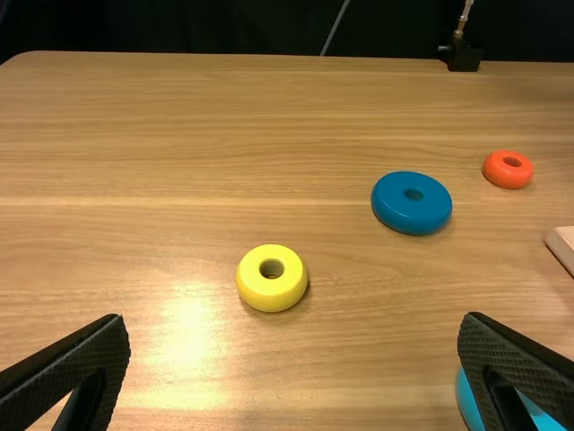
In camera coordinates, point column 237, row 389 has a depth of 19.6 cm.
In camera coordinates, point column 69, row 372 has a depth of 6.3 cm.
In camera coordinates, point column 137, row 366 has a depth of 20.3 cm.
